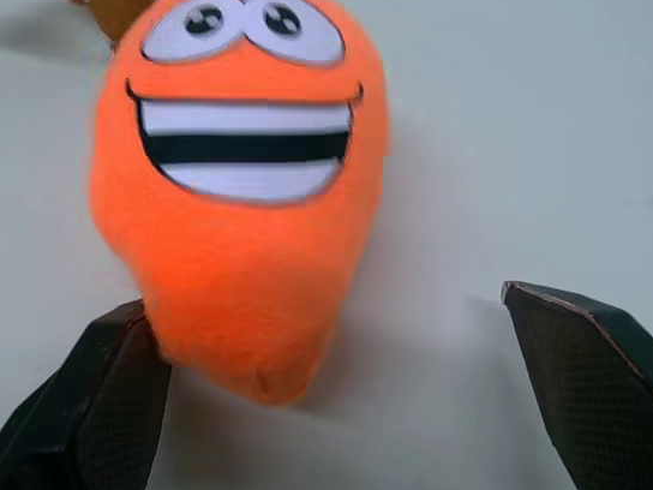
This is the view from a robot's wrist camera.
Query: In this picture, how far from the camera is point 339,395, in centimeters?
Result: Approximately 10.0 cm
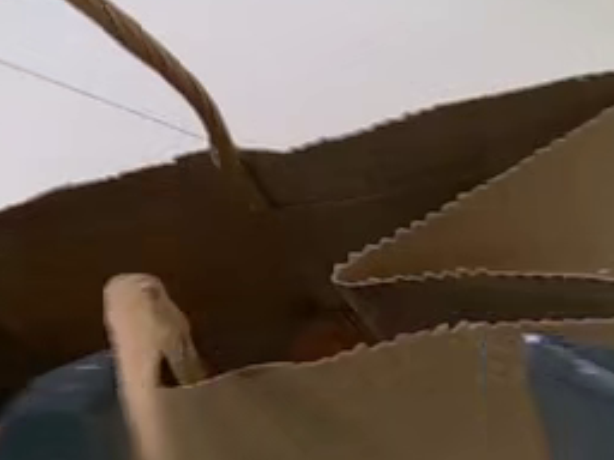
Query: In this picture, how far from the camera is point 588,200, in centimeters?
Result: Approximately 13.3 cm
